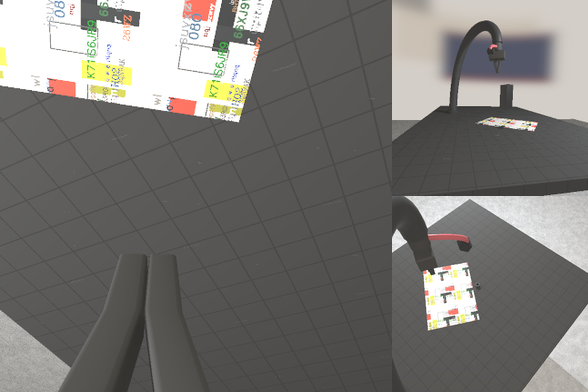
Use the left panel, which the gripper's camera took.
<question>Depth check: which is nearer the camera, point <221, 105> or point <29, 262>?</question>
<answer>Point <221, 105>.</answer>
<question>Depth check: which is nearer the camera, point <352, 327> or point <194, 203>?</question>
<answer>Point <194, 203>.</answer>
<question>Depth check: which is nearer the camera, point <27, 219> or point <261, 36>?</question>
<answer>Point <261, 36>.</answer>
<question>Depth of point <161, 43> from the viewer? I need it in inches.</question>
<answer>14.1in.</answer>
